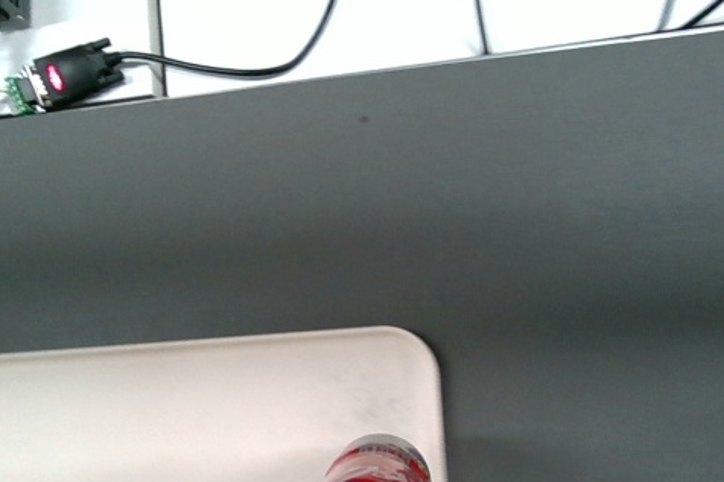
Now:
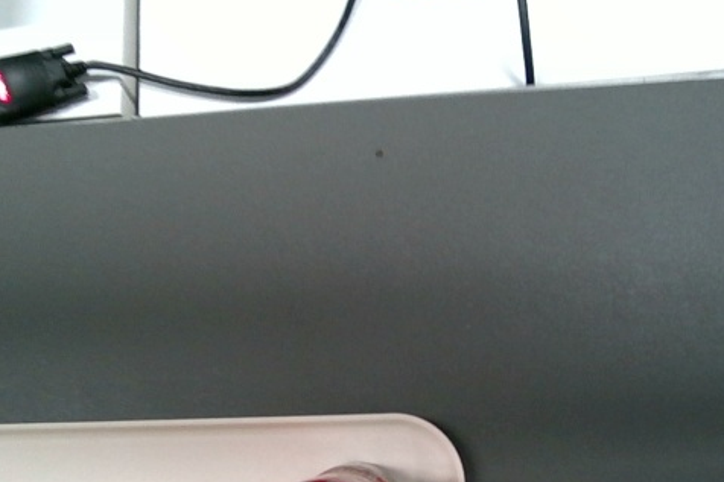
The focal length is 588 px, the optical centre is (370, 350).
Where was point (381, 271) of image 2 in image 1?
[368, 216]
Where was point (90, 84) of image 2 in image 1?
[125, 70]
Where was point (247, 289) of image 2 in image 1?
[264, 235]
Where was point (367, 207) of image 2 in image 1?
[356, 165]
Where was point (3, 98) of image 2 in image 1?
[58, 87]
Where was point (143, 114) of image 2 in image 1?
[171, 95]
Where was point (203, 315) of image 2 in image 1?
[231, 257]
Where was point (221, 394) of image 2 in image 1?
[250, 318]
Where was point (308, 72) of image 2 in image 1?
[302, 52]
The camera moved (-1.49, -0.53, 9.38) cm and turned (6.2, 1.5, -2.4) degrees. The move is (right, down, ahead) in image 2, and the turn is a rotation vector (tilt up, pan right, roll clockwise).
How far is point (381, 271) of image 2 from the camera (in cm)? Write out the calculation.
Same point in image 1: (368, 216)
Lens distortion: small
Corrected for the turn = (368, 216) rotated by (-6.2, -1.5, 2.4) degrees = (357, 281)
Disparity in x = 357 - 381 = -24 px
Pixels from centre = 357 - 370 = -13 px
Depth = (focal length * move right - pixels from centre * move ahead) / disparity = (588 * (-1.49) - (-13) * 9.38) / (-24) = (-876.12 - (-121.94)) / (-24) = -754.18 / (-24) = 31.4 cm
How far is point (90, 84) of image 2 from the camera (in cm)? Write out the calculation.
Same point in image 1: (125, 70)
Lens distortion: small
Corrected for the turn = (125, 70) rotated by (-6.2, -1.5, 2.4) degrees = (128, 132)
Disparity in y = 132 - 84 = 48 px
Pixels from centre = 132 - 350 = -218 px
Depth = (focal length * move down - pixels from centre * move ahead) / disparity = (588 * (-0.53) - (-218) * 9.38) / 48 = (-311.64 - (-2044.84)) / 48 = 1733.2 / 48 = 36.1 cm
